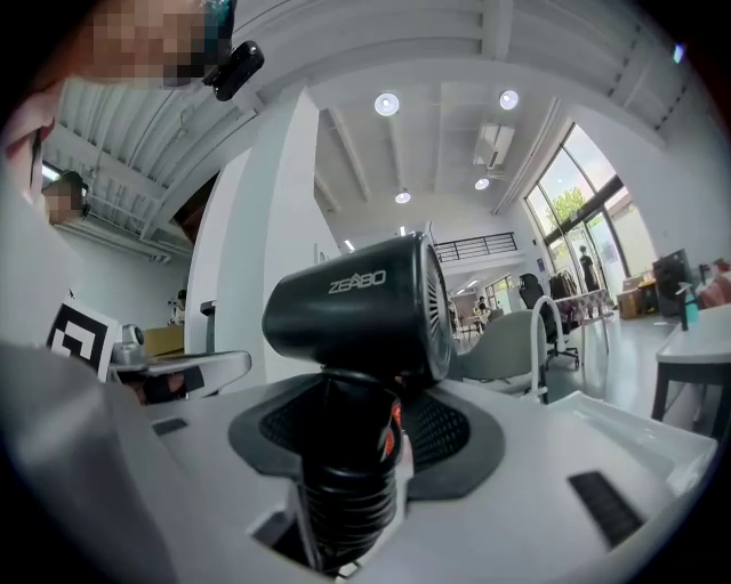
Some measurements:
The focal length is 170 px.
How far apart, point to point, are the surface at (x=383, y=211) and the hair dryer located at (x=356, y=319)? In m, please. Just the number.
6.40

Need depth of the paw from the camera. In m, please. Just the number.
paw not found

